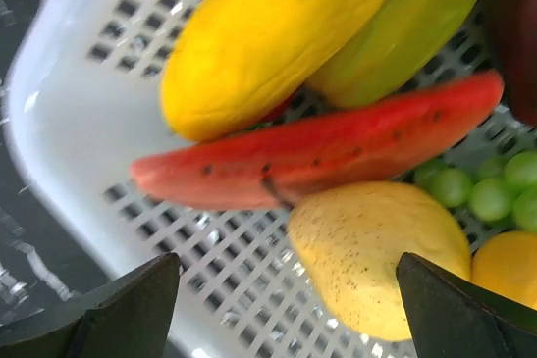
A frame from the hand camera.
If a tool must reach the yellow fruit at pixel (268,42) from the side not facing the speckled yellow lemon, is that left or right, from the camera's view?
Answer:
left
If a horizontal line sweeps down the photo from its top edge, which would it touch first, the speckled yellow lemon or the yellow fruit at pixel (268,42)?
Answer:
the yellow fruit
In a coordinate system for this image where y increases upward, would the speckled yellow lemon get a lower y value than the yellow fruit at pixel (268,42)?
Answer:
yes
If the arm must grab whichever item is horizontally nearer the right edge of the image, which does it take, the yellow fruit at pixel (268,42) or the speckled yellow lemon?
Answer:
the speckled yellow lemon
